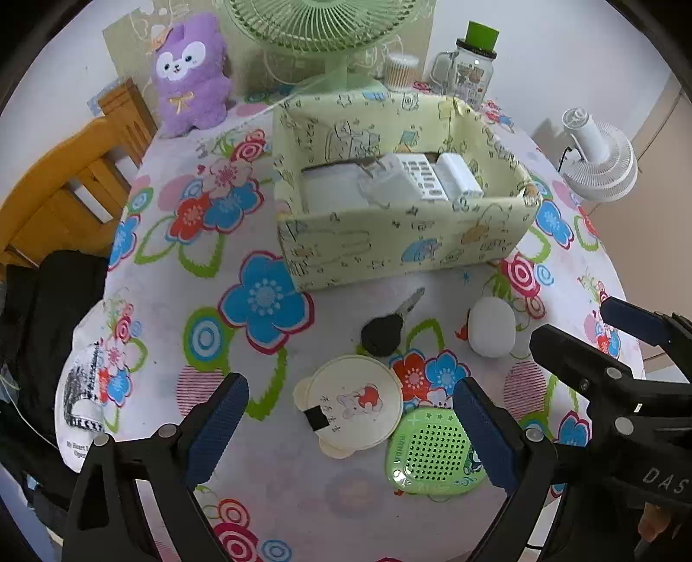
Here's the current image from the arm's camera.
Input: What distance separates the spot at pixel (440, 370) from the camera? In millimeters, please. A rough figure will do. Don't use digits.
Output: Two hundred seven millimetres
Input: Which would the camera see as farther away: the spot at pixel (392, 227) or the spot at pixel (464, 96)?
Output: The spot at pixel (464, 96)
Input: The spot at pixel (271, 393): less than 130 millimetres from camera? True or false?
Output: False
